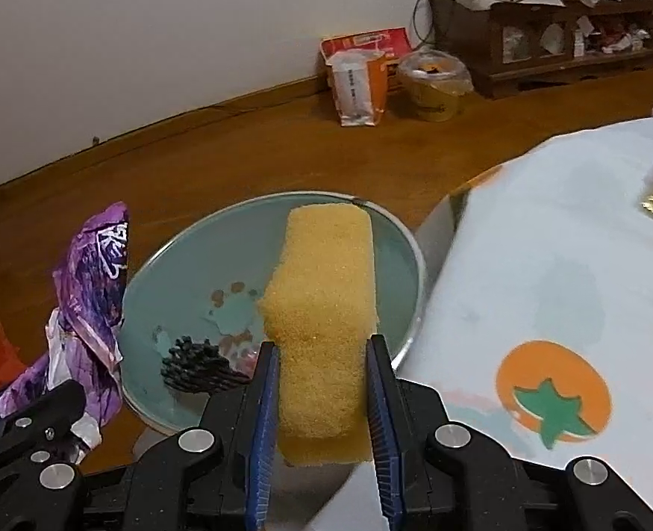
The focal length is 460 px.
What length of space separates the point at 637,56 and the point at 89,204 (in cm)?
255.6

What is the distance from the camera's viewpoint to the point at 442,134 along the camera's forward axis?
155.1cm

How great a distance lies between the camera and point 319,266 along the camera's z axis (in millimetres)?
137

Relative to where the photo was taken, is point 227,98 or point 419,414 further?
point 227,98

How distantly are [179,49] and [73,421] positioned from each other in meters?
1.89

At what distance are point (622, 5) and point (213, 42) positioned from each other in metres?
1.83

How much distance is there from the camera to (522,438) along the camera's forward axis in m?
0.19

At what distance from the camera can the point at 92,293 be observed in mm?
201

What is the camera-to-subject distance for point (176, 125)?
1.91m

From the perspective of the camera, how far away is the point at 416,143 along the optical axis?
5.060 ft

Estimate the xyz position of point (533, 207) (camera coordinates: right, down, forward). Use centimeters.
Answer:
(14.7, -3.9, 30.1)

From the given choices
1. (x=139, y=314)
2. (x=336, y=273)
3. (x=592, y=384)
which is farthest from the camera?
(x=139, y=314)

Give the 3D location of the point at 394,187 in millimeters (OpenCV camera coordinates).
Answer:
(210, -240, 1399)

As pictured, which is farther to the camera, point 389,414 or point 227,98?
point 227,98

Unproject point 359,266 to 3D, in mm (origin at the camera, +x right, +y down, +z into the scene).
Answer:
(10, 0, 138)

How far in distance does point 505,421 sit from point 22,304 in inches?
60.82

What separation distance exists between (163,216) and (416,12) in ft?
4.62

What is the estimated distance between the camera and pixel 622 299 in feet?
0.77

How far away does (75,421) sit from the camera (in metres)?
0.18

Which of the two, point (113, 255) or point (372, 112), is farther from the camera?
point (372, 112)

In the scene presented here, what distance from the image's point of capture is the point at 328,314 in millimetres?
123

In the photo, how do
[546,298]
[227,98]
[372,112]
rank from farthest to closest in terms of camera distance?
[227,98] > [372,112] > [546,298]

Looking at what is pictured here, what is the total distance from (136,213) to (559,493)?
1.65 meters
